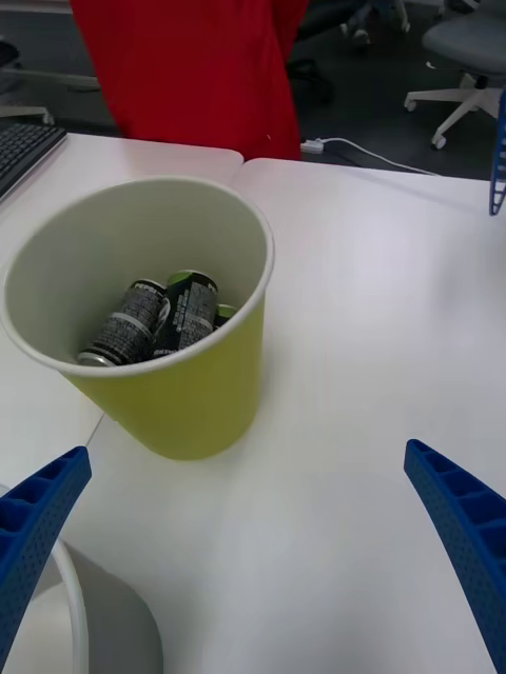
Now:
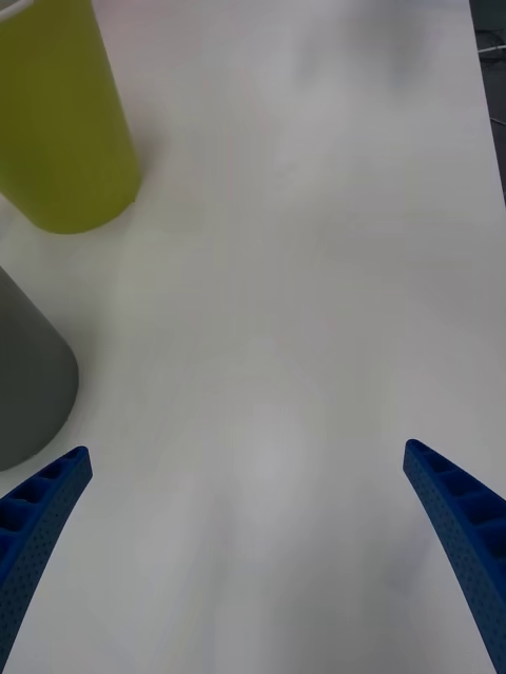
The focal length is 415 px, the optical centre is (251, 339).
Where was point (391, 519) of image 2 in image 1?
out of view
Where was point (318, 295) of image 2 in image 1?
[464, 632]
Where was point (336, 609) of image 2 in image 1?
out of view
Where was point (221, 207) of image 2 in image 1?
[346, 467]
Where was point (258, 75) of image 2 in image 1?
[390, 297]
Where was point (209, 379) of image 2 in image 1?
out of view
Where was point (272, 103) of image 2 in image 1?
[405, 336]
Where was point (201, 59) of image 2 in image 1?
[330, 266]
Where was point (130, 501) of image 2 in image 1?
out of view
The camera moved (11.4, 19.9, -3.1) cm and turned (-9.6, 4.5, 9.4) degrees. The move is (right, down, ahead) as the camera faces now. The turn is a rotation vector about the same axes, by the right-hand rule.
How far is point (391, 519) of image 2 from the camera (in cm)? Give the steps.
In image 1: out of view, so can't triangulate
Estimated depth ≈ 33.2 cm
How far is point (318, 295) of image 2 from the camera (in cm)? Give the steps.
In image 1: (464, 632)
Lens distortion: small
Without the rotation = (464, 632) rotated by (9.6, -4.5, -9.4) degrees = (442, 500)
Disparity in y = 500 - 295 = 205 px
Pixels from centre = 500 - 339 = 161 px
Depth = (focal length · move down - pixels from centre · move ahead) / disparity = (415 · 19.9 - 161 · (-3.1)) / 205 = (8258.5 - (-499.1)) / 205 = 8757.6 / 205 = 42.7 cm
